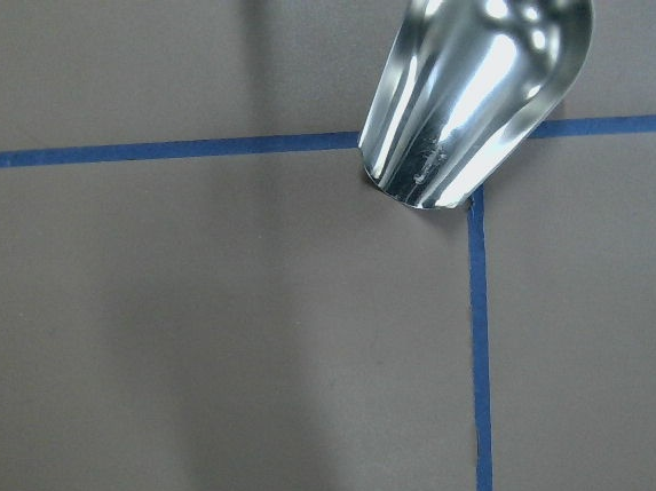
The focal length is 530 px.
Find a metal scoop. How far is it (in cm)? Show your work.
Location: (479, 69)
Endpoints: (387, 62), (543, 118)
Size in the image = sqrt((543 - 387)^2 + (118 - 62)^2) = 166 px
Real size: about 9.1 cm
Distance from the camera = focal length * real size / size in the image = 530 * 9.1 / 166 = 29.1 cm
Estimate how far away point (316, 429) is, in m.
0.334
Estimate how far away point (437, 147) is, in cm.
30.1
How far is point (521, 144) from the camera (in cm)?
31.8
